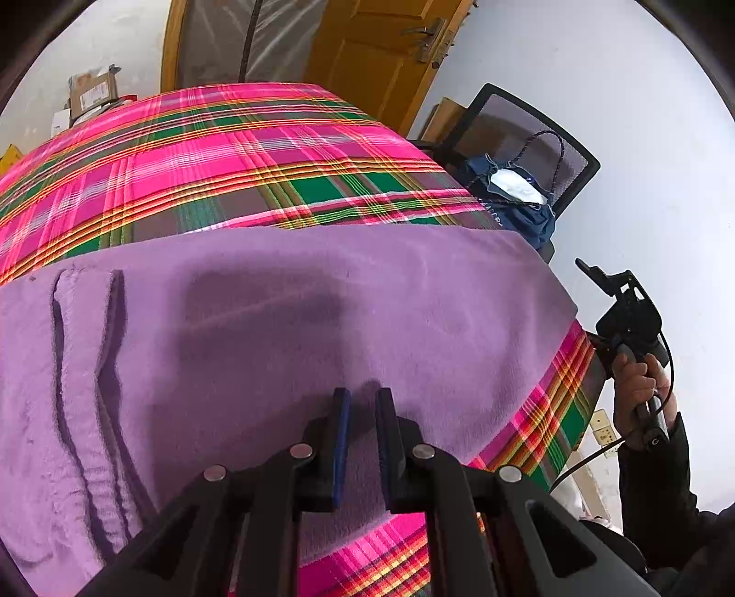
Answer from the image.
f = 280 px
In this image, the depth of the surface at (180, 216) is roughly 0.16 m.
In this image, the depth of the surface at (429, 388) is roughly 0.14 m.
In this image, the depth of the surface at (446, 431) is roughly 0.13 m.
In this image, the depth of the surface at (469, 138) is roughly 0.68 m.
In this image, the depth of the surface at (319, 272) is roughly 0.16 m.
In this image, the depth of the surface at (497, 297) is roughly 0.20 m.
